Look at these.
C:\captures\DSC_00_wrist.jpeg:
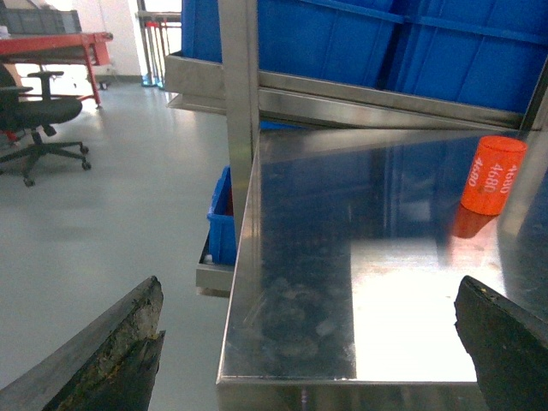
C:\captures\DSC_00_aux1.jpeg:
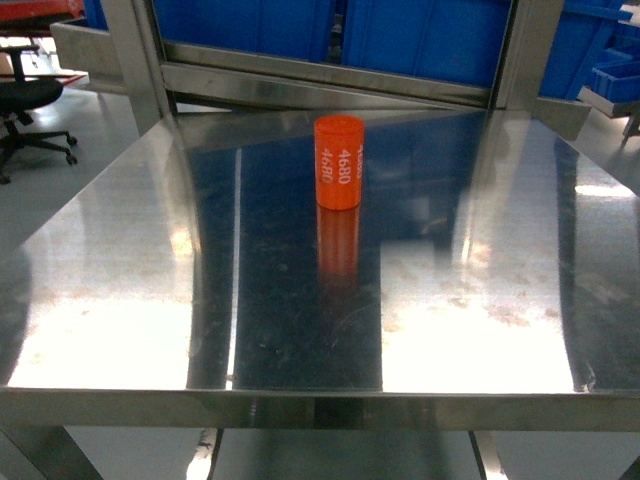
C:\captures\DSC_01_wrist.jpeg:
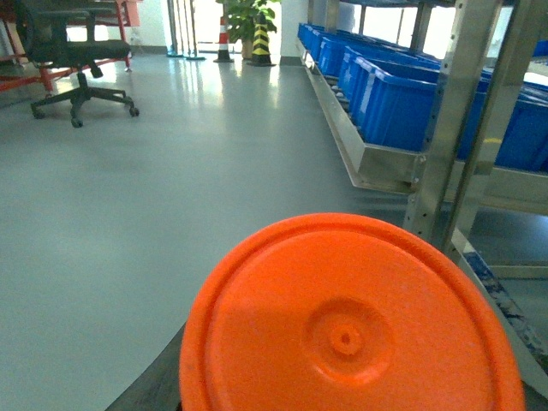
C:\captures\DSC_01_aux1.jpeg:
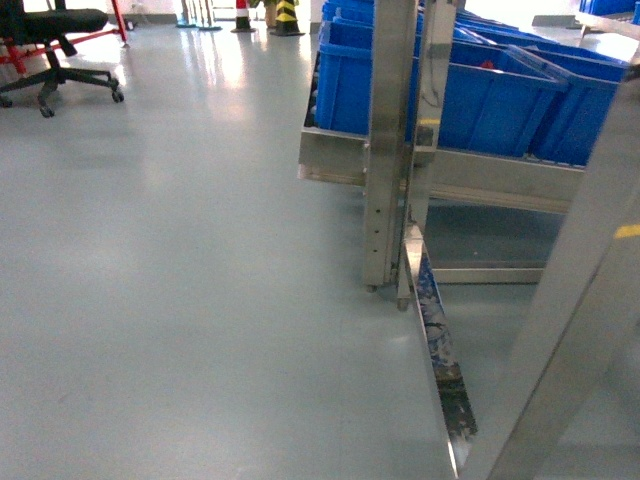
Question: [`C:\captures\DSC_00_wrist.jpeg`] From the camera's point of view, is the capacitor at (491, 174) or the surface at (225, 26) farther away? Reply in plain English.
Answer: The surface at (225, 26) sits farther back.

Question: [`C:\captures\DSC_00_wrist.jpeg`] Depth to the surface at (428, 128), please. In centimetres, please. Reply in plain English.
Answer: 73.0 cm, roughly.

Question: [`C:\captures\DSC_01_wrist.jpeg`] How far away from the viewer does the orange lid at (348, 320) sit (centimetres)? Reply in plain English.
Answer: I'd estimate 7.4 cm.

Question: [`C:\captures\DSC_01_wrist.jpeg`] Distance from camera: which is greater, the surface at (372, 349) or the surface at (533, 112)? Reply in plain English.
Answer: I'd go with the surface at (533, 112).

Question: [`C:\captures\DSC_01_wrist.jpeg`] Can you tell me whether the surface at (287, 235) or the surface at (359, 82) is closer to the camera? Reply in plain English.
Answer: The surface at (287, 235) sits closer.

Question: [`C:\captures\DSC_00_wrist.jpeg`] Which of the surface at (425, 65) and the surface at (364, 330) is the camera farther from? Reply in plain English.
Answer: The surface at (425, 65) is further.

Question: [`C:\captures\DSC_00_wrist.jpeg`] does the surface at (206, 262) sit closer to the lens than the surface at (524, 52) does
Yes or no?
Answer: No.

